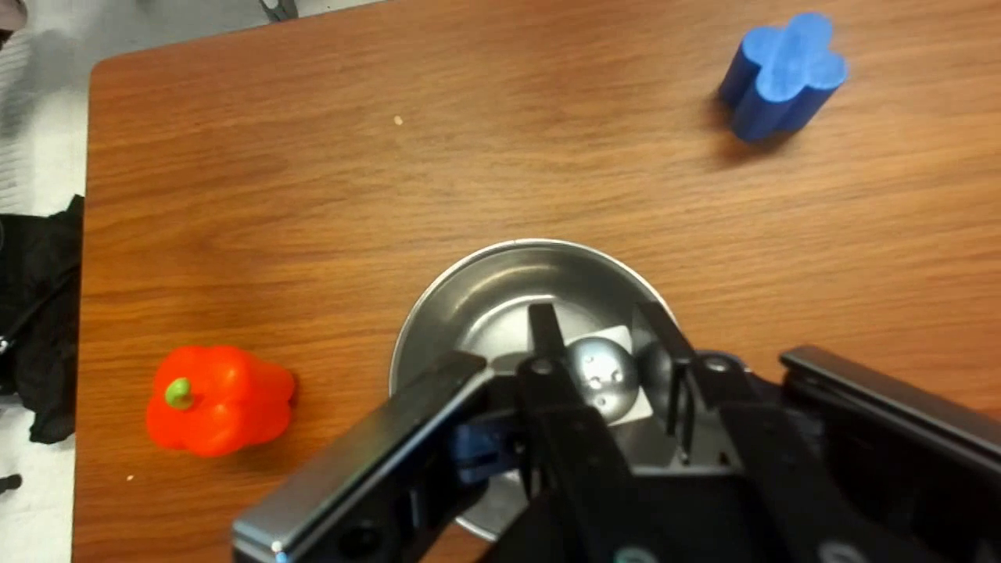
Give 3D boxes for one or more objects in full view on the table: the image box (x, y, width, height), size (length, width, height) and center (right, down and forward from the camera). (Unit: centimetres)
- red bell pepper: [146, 346, 149, 111], [4.5, 4.1, 7.7], [-12.3, 5.3, 26.1] cm
- blue flower-shaped block: [719, 13, 129, 129], [4.0, 3.7, 4.5], [12.5, -8.8, 26.2] cm

